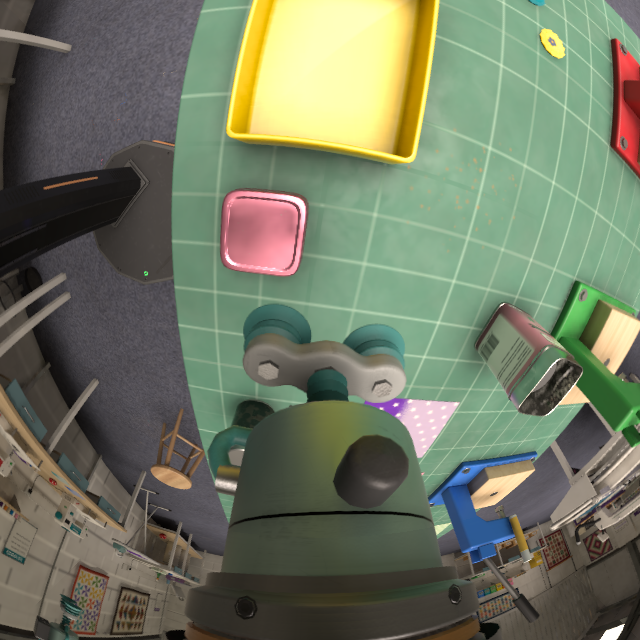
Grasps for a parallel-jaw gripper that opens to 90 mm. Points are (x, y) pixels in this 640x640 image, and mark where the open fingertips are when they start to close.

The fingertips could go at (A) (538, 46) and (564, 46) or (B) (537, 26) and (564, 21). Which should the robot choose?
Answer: A

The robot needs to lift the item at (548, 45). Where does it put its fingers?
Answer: [[536, 48], [563, 39]]

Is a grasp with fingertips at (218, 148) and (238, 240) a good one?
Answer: No

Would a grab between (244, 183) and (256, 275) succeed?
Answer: Yes

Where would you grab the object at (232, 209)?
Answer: [[218, 225], [312, 237]]

